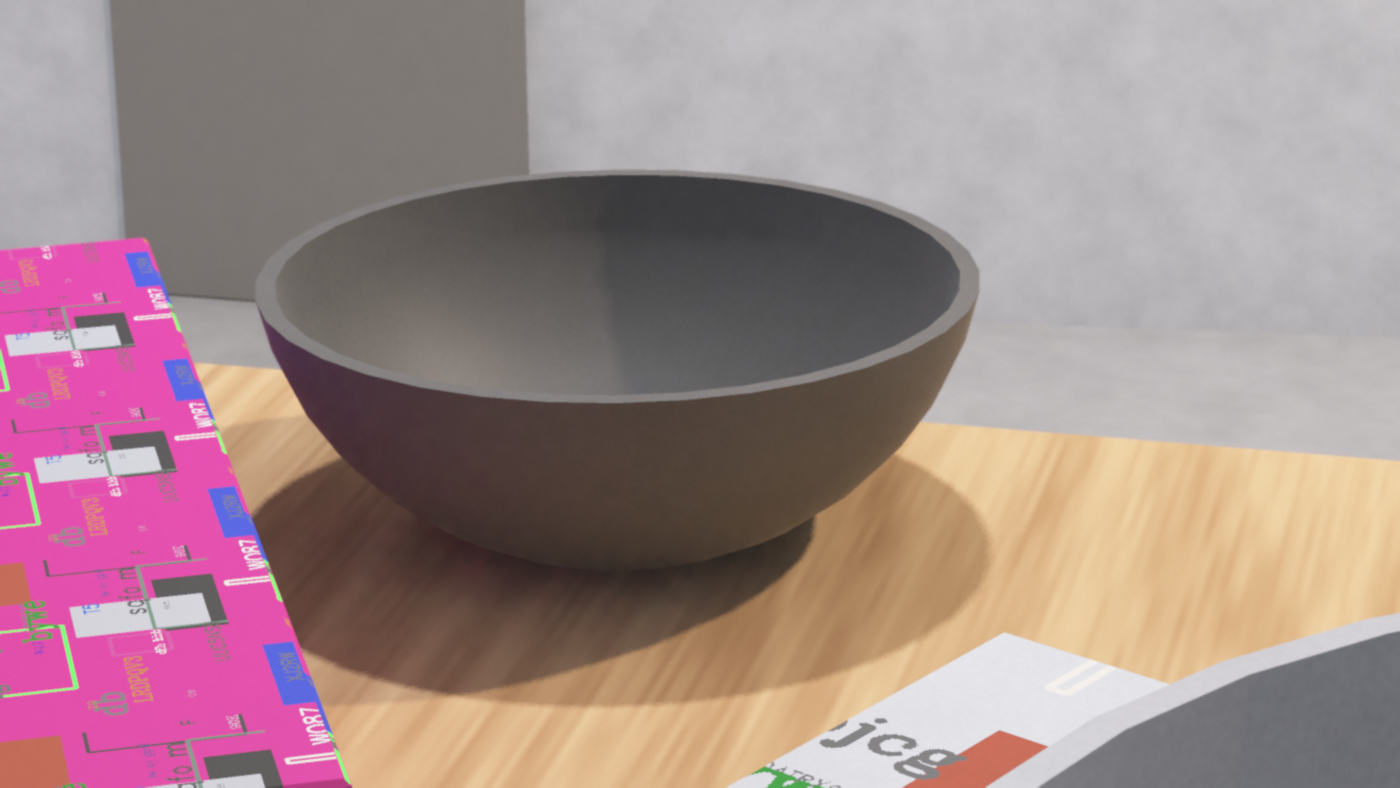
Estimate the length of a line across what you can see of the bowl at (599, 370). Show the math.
True size ~ 9.8 cm
Edge pixels: (282, 370), (950, 370)
Size in pixels = 950 - 282 = 668 px
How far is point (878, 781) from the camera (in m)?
0.399
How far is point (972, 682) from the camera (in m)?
0.423
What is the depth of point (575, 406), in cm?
49.9
